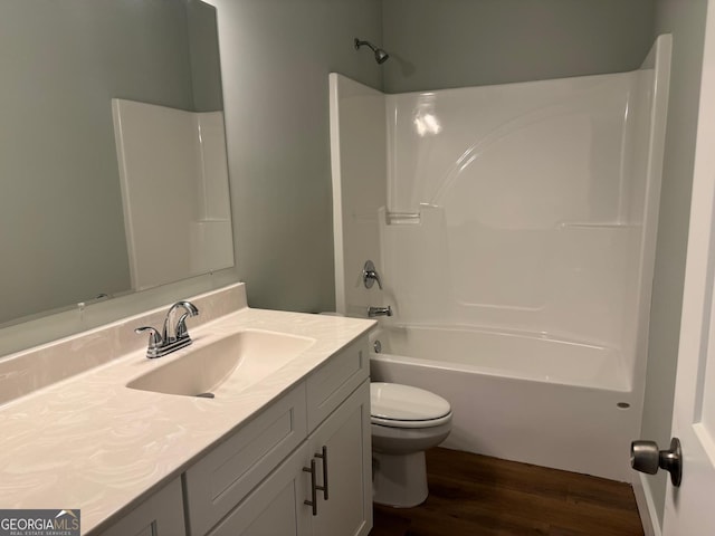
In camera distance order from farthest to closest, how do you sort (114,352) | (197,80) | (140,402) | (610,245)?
(610,245) → (197,80) → (114,352) → (140,402)

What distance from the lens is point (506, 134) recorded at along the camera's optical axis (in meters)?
3.00

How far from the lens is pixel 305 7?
2.31 meters

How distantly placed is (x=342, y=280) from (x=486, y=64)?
1573 mm

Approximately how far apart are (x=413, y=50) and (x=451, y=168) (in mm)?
776

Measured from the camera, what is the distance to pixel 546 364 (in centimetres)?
297

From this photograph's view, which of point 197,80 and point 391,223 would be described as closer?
point 197,80

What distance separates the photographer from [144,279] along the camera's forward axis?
1.54 meters

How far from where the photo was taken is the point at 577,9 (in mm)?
2779

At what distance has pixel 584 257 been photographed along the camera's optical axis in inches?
114

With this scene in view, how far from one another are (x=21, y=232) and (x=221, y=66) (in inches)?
37.4

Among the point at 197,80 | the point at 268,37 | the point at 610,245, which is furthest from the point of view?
the point at 610,245

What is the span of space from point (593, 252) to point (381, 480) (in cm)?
174

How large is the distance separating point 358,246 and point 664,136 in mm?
1539

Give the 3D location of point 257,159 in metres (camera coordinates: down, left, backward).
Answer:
(-0.44, 0.40, -2.04)

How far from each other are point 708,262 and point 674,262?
1.26 meters

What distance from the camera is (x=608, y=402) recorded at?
2227 mm

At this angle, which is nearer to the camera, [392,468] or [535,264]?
[392,468]

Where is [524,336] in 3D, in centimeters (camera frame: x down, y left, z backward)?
(41, -101, -306)

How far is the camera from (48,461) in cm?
89

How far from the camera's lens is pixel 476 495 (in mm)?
2184

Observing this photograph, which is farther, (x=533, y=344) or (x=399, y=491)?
(x=533, y=344)

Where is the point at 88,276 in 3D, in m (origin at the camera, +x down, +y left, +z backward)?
(0.02, 0.73, -1.37)
